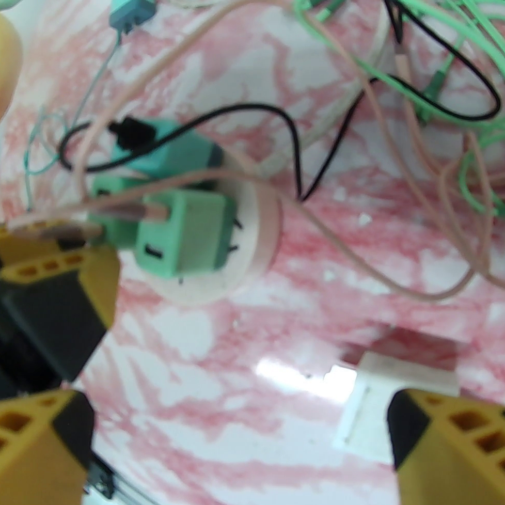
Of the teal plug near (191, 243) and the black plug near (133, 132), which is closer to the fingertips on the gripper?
The teal plug
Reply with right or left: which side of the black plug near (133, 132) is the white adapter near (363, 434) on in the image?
Right
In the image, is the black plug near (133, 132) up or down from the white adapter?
Up
